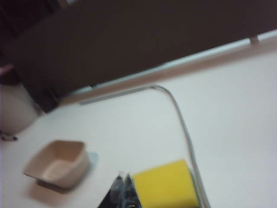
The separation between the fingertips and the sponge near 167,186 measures 21.3cm.
